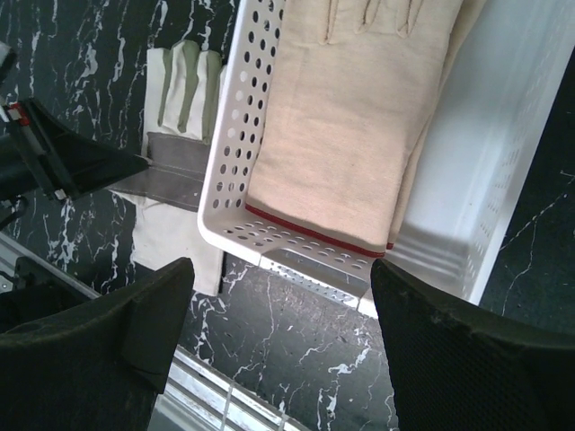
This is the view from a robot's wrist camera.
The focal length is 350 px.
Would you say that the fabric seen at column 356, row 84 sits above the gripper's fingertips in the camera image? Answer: yes
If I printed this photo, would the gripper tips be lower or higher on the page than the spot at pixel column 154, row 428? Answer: higher
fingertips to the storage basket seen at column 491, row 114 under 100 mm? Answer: no
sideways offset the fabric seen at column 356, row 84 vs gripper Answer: right 53 mm
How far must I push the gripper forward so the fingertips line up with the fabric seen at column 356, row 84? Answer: about 168 mm
